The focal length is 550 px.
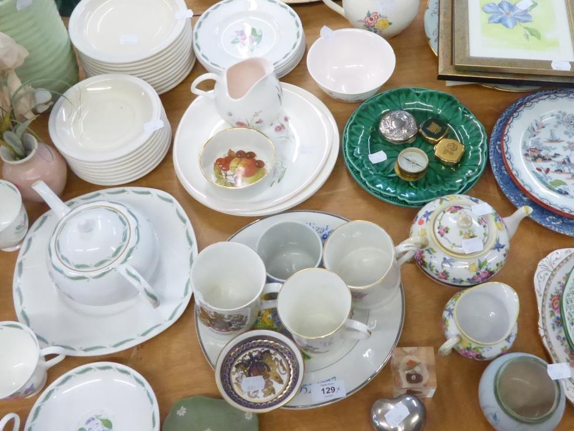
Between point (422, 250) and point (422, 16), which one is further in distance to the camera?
point (422, 16)

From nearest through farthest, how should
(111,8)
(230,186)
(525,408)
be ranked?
(525,408) < (230,186) < (111,8)

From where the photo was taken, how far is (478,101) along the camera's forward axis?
111 cm

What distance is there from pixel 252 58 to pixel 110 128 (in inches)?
12.2

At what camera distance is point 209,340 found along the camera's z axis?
0.91 metres

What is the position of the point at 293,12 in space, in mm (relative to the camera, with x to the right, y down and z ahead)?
(15, -448, 1202)

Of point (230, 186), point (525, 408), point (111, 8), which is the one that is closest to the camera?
point (525, 408)

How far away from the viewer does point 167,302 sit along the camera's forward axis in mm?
956

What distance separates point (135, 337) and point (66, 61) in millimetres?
556

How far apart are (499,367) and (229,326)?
1.36 feet

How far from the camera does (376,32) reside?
3.81ft

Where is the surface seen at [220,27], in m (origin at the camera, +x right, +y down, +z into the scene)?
(-0.15, -0.42, 1.22)

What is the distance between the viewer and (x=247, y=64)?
41.1 inches

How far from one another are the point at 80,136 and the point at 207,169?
0.26 m

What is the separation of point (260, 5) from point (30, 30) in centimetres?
48

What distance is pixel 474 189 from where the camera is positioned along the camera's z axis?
1022 millimetres

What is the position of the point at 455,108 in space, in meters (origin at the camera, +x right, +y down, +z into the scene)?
(0.34, -0.22, 1.08)

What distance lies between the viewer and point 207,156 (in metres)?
1.05

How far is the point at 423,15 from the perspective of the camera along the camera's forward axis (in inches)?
48.7

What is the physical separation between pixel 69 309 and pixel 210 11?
0.69 m

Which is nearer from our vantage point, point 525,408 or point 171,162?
point 525,408

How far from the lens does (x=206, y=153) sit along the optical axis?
1.05 m
